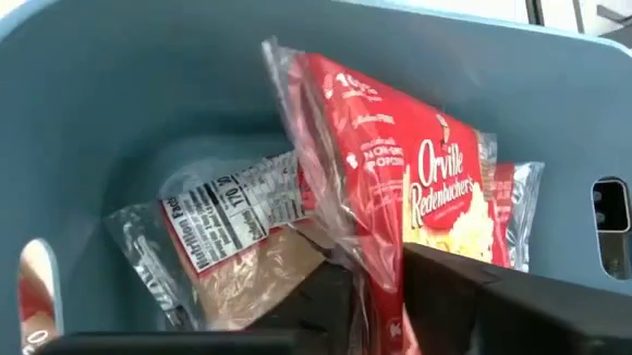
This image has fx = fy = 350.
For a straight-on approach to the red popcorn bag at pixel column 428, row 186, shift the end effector 1.8cm right and 2.0cm up.
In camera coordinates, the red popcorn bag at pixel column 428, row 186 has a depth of 11.5cm.
